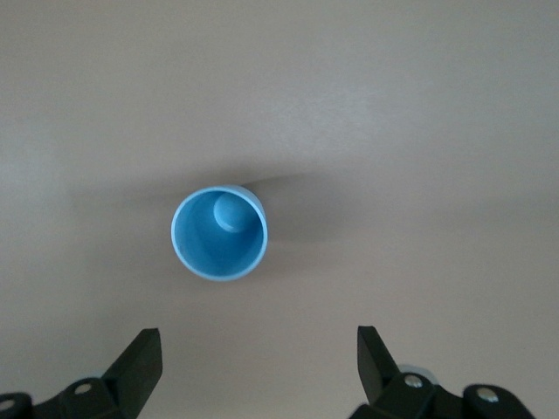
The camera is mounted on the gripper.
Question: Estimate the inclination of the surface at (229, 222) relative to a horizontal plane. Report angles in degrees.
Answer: 2

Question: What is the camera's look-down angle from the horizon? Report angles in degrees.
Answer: 80

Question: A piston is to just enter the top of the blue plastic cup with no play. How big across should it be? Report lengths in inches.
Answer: 2.8

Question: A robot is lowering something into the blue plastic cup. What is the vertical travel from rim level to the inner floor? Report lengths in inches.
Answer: 4.2

